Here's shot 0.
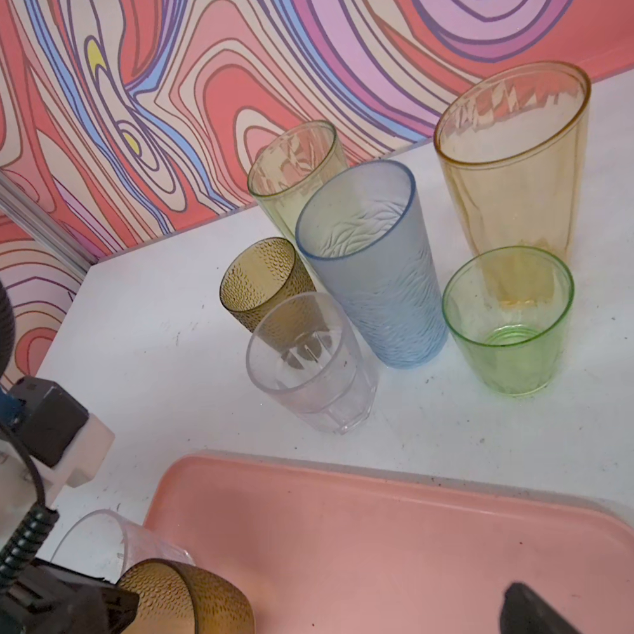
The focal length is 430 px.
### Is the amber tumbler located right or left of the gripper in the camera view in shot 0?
Right

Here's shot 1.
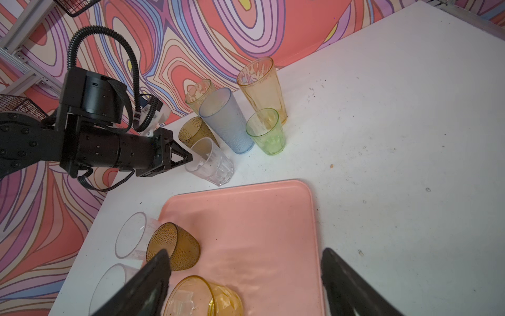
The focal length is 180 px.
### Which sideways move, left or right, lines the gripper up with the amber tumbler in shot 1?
Left

